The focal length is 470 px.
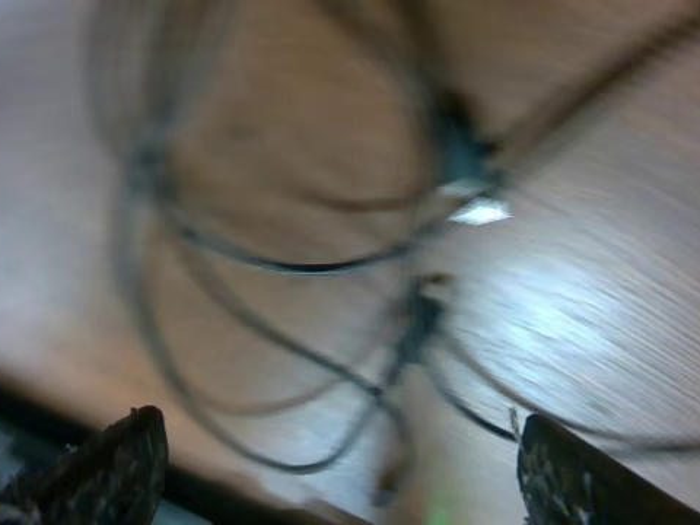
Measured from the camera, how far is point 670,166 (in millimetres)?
130

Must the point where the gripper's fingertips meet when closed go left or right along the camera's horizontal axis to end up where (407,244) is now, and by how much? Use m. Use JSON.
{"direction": "right", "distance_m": 0.020}

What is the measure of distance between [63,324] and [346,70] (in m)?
0.181

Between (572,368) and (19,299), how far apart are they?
242mm

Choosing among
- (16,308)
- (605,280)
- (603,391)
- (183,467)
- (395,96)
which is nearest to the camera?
(395,96)

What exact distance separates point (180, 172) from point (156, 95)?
1.02 inches

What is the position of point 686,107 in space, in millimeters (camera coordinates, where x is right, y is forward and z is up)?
(86, 120, 40)

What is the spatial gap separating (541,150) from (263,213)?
0.299 feet

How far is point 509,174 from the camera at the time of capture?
139mm

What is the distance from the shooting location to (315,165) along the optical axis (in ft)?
0.492

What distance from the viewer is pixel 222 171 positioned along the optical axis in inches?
6.21

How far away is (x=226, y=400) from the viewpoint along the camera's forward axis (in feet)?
0.757

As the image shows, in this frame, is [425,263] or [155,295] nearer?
[425,263]

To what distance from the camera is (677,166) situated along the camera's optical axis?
12.9 cm

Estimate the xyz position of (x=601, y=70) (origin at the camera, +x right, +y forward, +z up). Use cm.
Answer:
(6.4, 11.9, 4.9)

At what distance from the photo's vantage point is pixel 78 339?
8.88 inches

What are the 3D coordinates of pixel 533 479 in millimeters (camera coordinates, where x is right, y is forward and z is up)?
(34, 88, -40)

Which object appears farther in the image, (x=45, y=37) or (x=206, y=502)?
(x=206, y=502)

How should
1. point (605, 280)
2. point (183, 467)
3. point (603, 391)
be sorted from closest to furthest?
point (605, 280) < point (603, 391) < point (183, 467)

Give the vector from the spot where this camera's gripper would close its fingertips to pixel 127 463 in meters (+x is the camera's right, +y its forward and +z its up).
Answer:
(-0.036, -0.017, 0.001)

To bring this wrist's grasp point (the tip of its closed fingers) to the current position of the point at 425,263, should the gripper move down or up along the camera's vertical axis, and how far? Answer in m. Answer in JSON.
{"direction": "up", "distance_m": 0.034}

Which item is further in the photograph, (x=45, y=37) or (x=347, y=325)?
(x=347, y=325)

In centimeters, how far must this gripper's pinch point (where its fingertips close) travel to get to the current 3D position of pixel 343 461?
16.1

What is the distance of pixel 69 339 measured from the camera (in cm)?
22.7

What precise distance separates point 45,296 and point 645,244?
0.785 feet

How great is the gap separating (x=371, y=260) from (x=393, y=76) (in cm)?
6.3

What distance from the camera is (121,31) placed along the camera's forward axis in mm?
137
